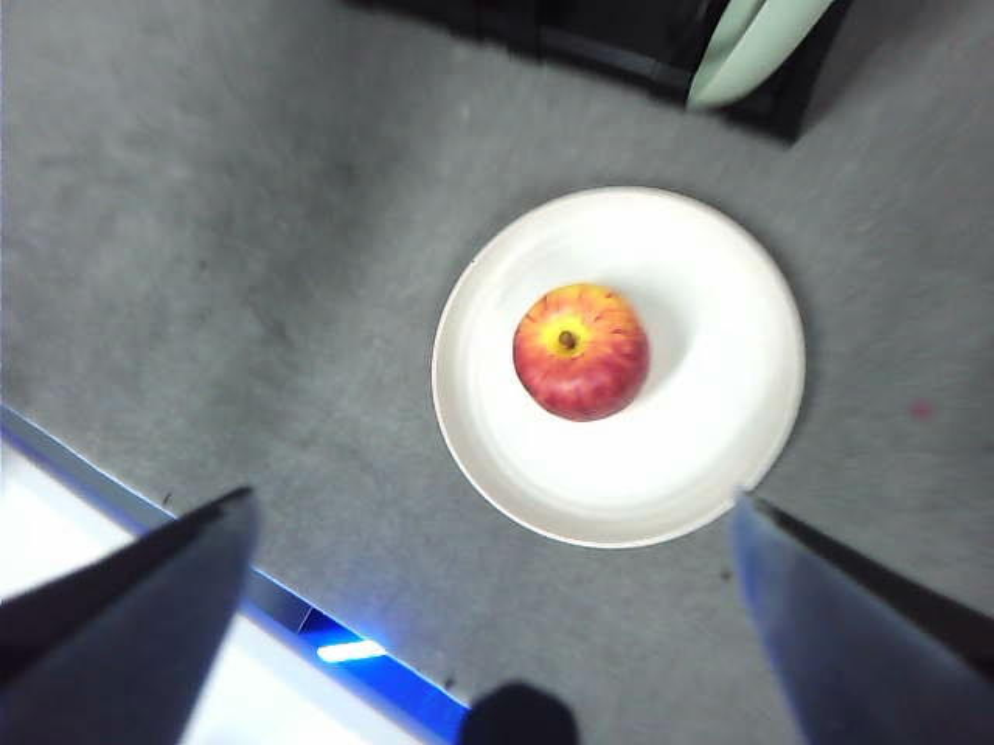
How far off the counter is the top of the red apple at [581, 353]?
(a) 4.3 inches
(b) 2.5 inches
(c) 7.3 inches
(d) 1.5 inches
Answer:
b
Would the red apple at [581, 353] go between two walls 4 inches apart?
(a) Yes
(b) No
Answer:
a
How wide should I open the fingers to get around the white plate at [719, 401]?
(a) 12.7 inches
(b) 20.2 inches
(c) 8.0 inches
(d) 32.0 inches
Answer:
c
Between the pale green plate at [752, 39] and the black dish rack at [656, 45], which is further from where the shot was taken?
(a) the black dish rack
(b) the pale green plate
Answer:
a
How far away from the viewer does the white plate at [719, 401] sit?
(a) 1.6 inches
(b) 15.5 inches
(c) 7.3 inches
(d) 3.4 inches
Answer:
b
